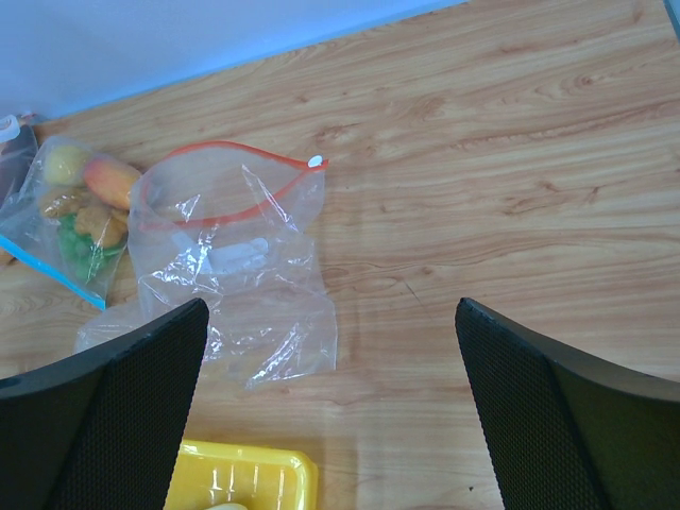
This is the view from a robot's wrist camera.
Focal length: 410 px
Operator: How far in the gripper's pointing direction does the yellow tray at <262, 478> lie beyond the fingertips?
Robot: Roughly 0.6cm.
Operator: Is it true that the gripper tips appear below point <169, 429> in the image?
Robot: No.
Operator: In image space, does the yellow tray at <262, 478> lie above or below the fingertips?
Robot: In the image, the yellow tray at <262, 478> is below the fingertips.
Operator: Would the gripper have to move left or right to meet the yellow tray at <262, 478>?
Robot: I'd say left.
